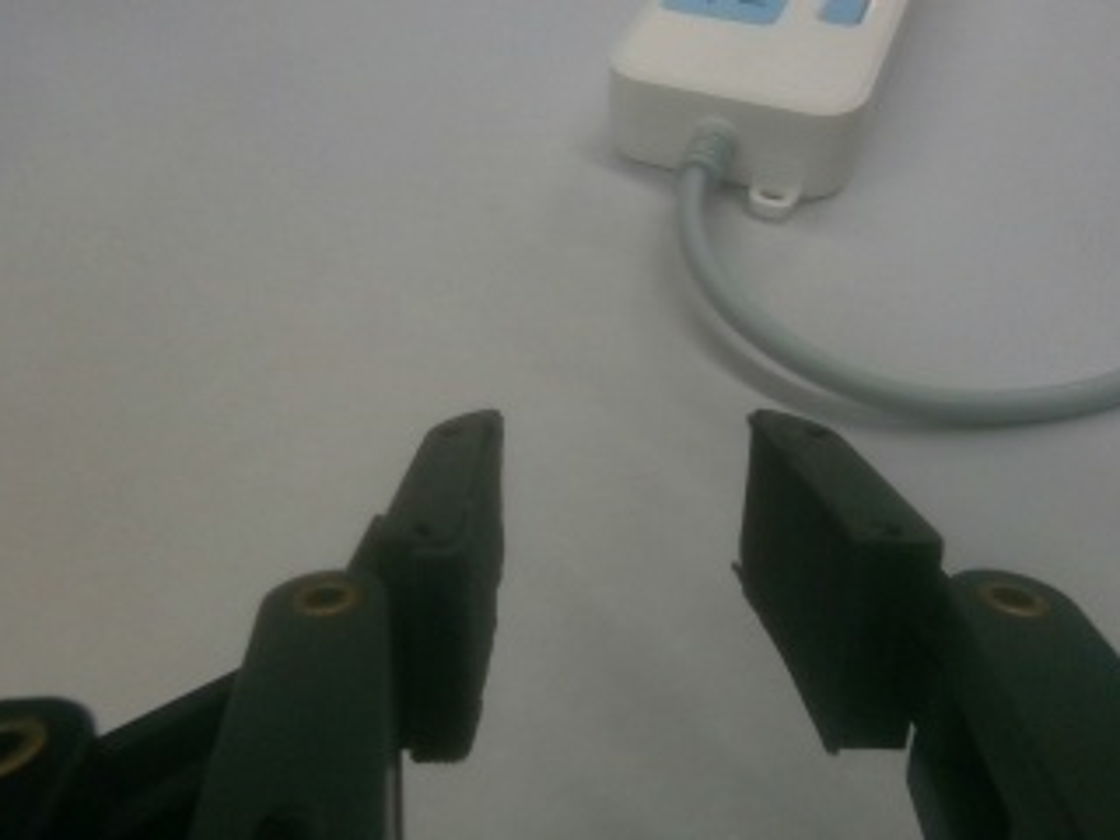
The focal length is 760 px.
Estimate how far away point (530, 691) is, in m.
0.146
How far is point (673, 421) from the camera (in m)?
0.177
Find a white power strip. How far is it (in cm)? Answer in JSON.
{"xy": [764, 64], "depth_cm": 20.2}
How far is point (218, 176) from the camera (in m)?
0.242
